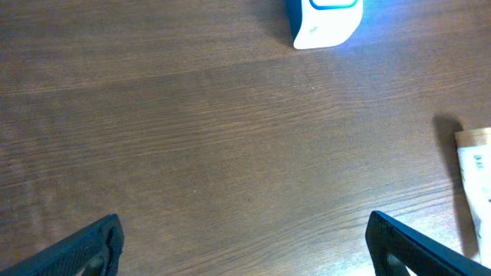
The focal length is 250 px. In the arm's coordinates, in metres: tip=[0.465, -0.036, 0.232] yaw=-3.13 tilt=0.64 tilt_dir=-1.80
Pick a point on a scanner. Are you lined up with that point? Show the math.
Scanner: pixel (326, 19)
Going straight down, the gripper lands at: (214, 192)
Error right in the picture ≈ 0.139 m
Error up in the picture ≈ 0.227 m
Picture right, in the arm's axes = (cos(yaw), sin(yaw)) = (cos(-3.13), sin(-3.13)) = (-1.000, -0.012)
Picture up, in the arm's axes = (-sin(yaw), cos(yaw)) = (0.012, -1.000)
Move = error right × picture right + error up × picture up = 0.139 × (-1.000, -0.012) + 0.227 × (0.012, -1.000) = (-0.136, -0.229) m
New position = tip + move = (0.465, -0.036) + (-0.136, -0.229) = (0.329, -0.265) m
Length of the move = √((-0.136)² + (-0.229)²) = 0.266 m
Lined up (within 0.02 m)? 0.266 ≥ 0.02, so no
